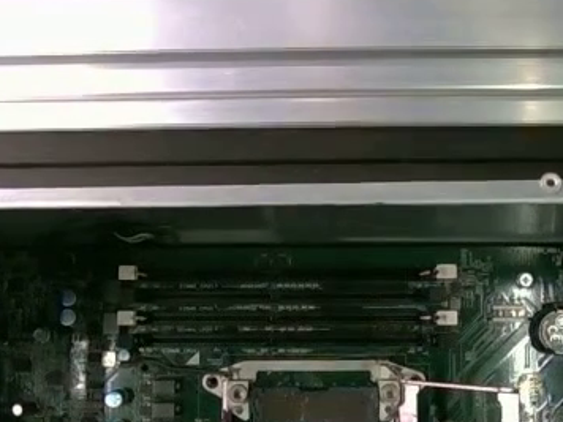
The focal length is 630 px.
dist the point at (453, 139) to the point at (552, 233)?
(A) 0.147 m
(B) 0.098 m
(A)
Give the 3D distance separating the point at (497, 269) and the point at (301, 234).
(A) 0.212 m
(B) 0.063 m
(C) 0.142 m
(D) 0.095 m
(D)
Give me the direct distance from the point at (410, 180) to the point at (487, 64).
(A) 0.123 m
(B) 0.205 m
(B)
Estimate the camera's range to the point at (487, 64).
(A) 0.149 m
(B) 0.325 m
(C) 0.710 m
(D) 0.068 m
(B)
Which is closest to the camera between the point at (497, 269) and the point at (453, 139)?
(A) the point at (453, 139)
(B) the point at (497, 269)
(A)
